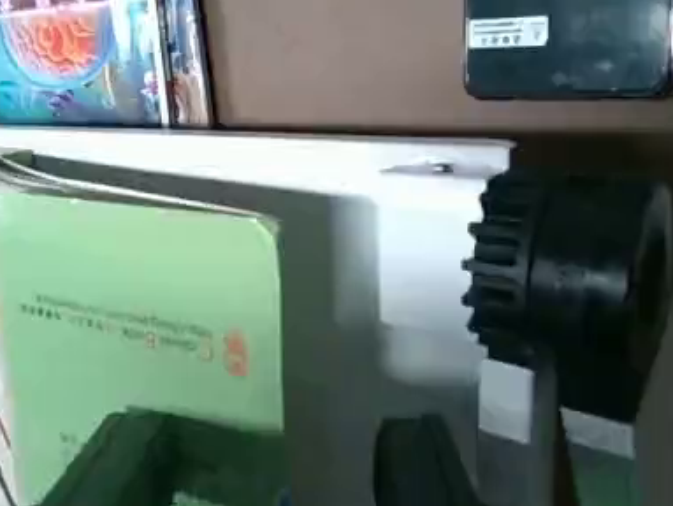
1. Estimate depth: the spot seen at (x=405, y=239).
About 155 mm from the camera.
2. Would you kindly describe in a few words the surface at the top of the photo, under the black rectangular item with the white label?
A plain brown surface
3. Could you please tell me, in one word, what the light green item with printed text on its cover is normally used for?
Reading
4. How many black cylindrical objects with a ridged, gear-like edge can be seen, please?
Just one
